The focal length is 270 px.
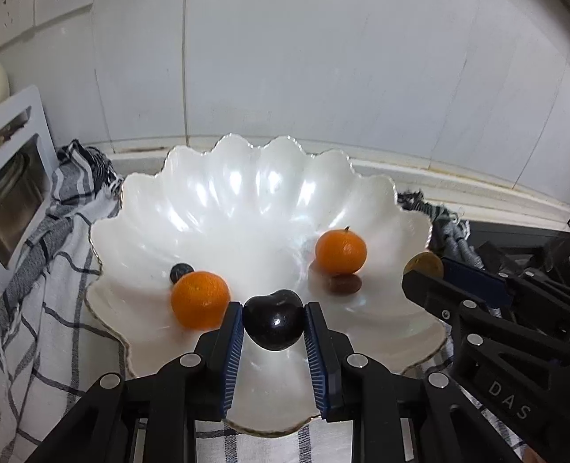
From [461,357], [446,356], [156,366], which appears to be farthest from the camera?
[446,356]

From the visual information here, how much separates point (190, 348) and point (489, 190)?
1.698 ft

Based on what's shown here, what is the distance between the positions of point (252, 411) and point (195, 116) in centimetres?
29.7

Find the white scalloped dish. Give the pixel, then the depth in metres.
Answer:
(232, 188), 0.288 metres

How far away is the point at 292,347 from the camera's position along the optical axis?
195 mm

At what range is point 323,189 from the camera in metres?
0.305

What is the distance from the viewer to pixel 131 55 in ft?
0.707

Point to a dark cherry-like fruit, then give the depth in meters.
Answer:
(274,319), 0.113 meters

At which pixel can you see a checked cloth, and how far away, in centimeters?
[51, 329], 16.2 centimeters

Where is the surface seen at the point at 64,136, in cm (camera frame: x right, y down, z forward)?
(-29.6, -13.3, 26.1)

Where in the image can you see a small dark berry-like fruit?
(181, 272)

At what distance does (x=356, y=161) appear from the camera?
0.350 metres

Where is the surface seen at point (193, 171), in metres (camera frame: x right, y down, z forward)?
(-0.093, -0.062, 0.263)

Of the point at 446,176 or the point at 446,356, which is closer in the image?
the point at 446,356

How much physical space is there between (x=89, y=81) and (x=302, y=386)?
14.91 inches

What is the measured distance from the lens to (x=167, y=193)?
9.56 inches

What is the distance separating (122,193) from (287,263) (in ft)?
0.539

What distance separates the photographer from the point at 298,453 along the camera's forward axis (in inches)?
5.65

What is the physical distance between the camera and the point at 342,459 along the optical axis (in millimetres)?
141

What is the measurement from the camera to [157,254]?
21.9 centimetres

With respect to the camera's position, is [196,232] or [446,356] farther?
[196,232]
